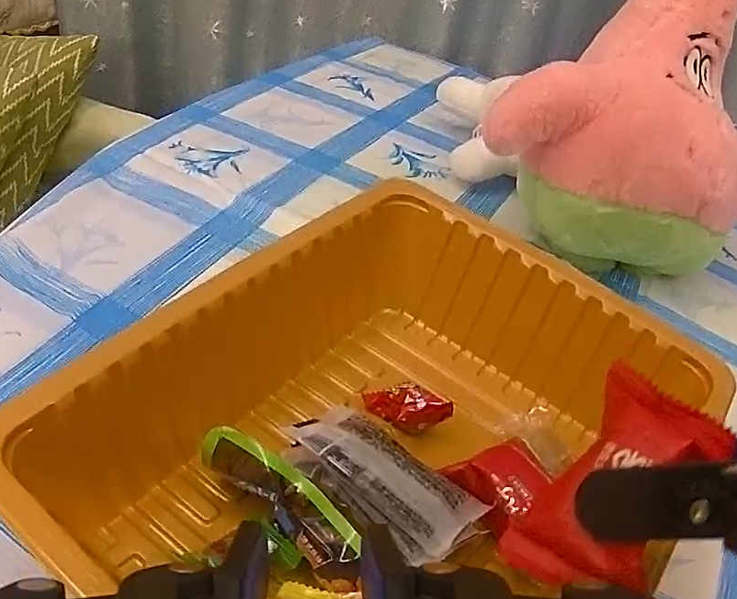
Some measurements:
Weighing point (48, 413) against point (573, 158) for camera distance, the nearer is point (48, 413).
Point (635, 290) is at a depth of 0.451 meters.
Measured point to point, point (734, 50) and point (466, 591) are 0.714 meters apart.
Straight-line distance, point (557, 126) to point (635, 290): 0.133 meters.
Seen from the camera, of point (343, 423) and point (466, 591) the further one is point (343, 423).
